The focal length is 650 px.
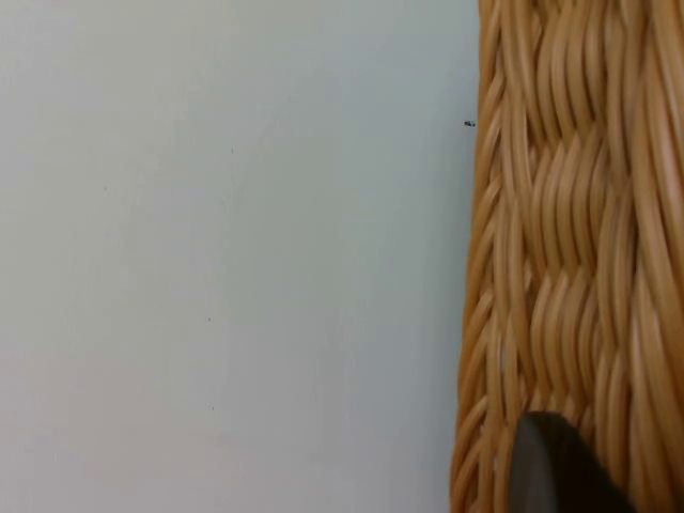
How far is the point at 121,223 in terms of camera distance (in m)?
0.229

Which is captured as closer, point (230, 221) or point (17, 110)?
point (17, 110)

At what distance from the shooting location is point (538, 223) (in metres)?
0.134

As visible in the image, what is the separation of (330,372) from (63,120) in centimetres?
13.7

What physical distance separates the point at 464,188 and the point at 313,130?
0.086 m

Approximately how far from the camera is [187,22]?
0.245 meters

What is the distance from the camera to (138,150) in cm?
23.3

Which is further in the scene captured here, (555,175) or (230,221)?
(230,221)

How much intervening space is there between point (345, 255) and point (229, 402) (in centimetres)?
7.7

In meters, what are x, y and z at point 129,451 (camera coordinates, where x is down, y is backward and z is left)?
(0.063, -0.227, 0.074)

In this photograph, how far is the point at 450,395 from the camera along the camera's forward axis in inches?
12.05

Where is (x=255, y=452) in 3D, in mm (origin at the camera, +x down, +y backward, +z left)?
(71, -252, 34)

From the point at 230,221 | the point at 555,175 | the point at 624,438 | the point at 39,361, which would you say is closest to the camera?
the point at 624,438

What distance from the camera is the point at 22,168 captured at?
21.3 cm

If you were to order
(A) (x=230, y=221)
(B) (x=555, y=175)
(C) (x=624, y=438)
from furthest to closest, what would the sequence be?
1. (A) (x=230, y=221)
2. (B) (x=555, y=175)
3. (C) (x=624, y=438)

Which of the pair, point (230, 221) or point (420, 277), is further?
point (420, 277)

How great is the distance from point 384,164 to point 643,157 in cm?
19.5

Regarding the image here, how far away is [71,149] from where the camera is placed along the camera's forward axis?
221 millimetres

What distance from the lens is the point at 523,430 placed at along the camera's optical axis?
112mm

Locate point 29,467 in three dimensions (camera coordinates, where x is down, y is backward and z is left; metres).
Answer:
(0.063, -0.210, 0.100)

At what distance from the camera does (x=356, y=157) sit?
28.3 centimetres

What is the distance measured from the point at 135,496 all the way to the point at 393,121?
186 mm

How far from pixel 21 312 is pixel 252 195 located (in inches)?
3.59
